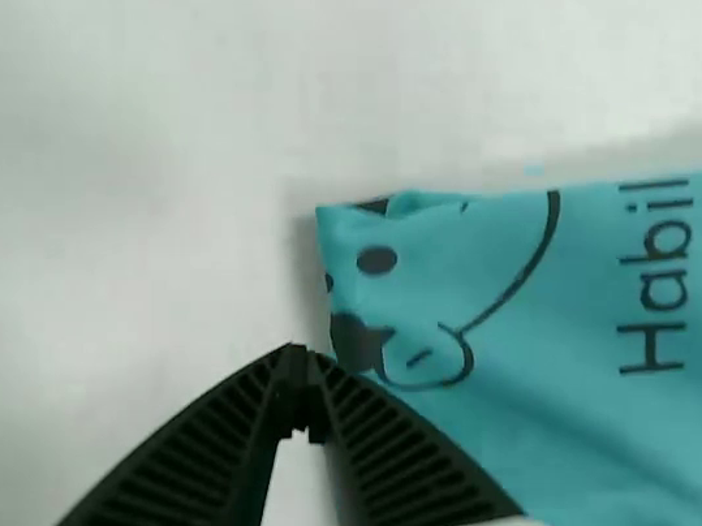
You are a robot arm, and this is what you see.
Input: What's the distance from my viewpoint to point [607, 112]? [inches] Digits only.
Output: 7.1
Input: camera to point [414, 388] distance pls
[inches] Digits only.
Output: 7.0
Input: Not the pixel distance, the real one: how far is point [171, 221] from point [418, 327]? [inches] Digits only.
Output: 3.2
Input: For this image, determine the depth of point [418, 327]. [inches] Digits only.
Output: 6.8
